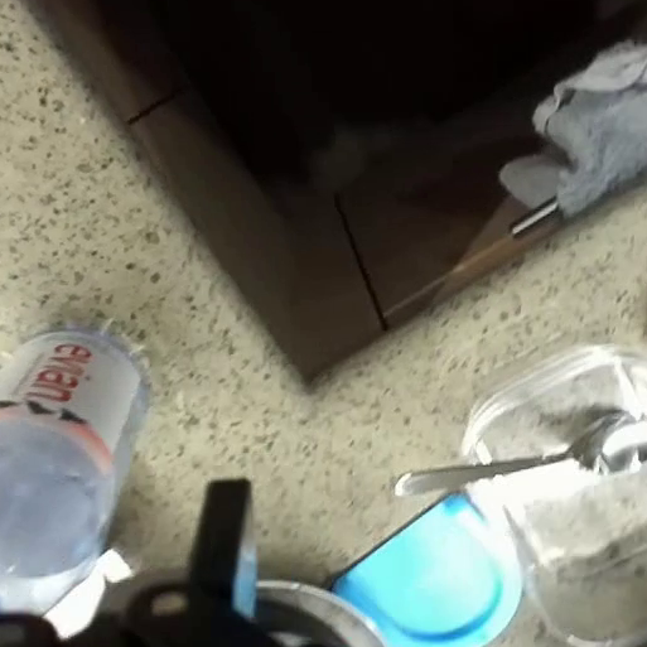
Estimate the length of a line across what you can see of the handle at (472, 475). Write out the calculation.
Physical span: about 9.2 cm
Opposite edges: (394, 485), (544, 466)
Apparent span = sqrt((544 - 394)^2 + (485 - 466)^2) = 151 px
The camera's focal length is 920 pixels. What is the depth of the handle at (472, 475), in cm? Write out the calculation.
Depth = focal length * physical span / apparent span = 920 * 9.2 / 151 = 56.1 cm
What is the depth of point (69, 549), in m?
0.367
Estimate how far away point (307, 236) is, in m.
1.081
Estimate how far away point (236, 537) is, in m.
0.135
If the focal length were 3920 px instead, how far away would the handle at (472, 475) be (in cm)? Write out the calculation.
Depth = focal length * physical span / apparent span = 3920 * 9.2 / 151 = 238.8 cm
